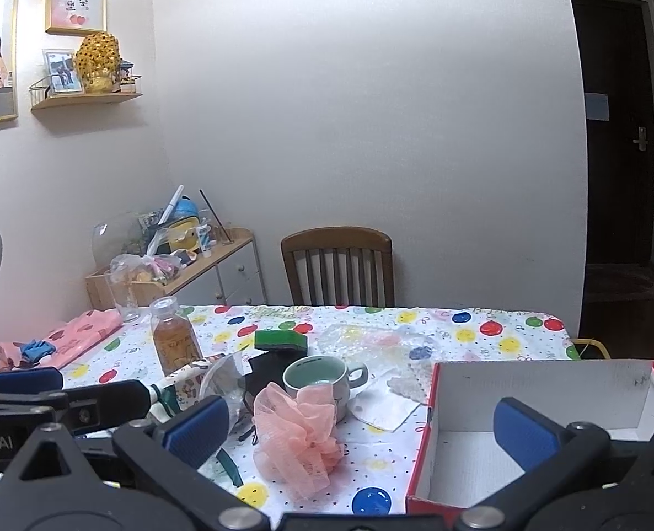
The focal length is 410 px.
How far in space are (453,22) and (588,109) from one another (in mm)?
1813

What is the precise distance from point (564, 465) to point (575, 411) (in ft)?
1.420

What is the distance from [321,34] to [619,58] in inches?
90.86

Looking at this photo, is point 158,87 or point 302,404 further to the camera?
point 158,87

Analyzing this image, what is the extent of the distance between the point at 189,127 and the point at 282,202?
51.1 cm

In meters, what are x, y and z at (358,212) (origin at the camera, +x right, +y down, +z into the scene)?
(0.110, -0.191, 1.470)

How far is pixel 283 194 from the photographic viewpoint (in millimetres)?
1532

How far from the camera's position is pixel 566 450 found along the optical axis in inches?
2.90

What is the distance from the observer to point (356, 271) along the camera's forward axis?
1512 millimetres

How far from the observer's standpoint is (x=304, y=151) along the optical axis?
145.6 centimetres

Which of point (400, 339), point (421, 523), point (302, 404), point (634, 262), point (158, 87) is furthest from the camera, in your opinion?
point (634, 262)

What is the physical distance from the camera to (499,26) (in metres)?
1.115

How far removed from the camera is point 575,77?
3.567ft

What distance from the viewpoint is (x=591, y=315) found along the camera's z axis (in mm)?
2000

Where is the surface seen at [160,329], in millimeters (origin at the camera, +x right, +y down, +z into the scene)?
(-239, 87, 549)

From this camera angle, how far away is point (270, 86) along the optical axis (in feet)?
4.614

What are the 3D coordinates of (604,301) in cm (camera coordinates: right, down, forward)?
(171.2, 19.2, 212.0)

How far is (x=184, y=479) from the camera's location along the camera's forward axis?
0.227ft

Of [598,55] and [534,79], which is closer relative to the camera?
[534,79]

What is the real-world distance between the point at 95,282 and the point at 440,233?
116.4 centimetres

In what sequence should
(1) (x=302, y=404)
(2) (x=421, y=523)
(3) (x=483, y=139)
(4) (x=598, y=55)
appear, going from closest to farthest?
(2) (x=421, y=523), (1) (x=302, y=404), (3) (x=483, y=139), (4) (x=598, y=55)

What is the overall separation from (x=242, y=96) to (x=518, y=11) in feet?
3.386

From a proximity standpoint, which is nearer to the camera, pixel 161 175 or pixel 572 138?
pixel 572 138
